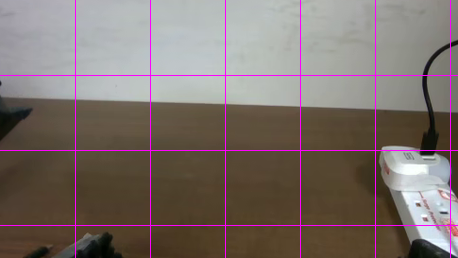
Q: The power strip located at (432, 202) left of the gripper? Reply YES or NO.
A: NO
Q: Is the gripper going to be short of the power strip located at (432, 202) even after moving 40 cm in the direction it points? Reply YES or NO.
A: NO
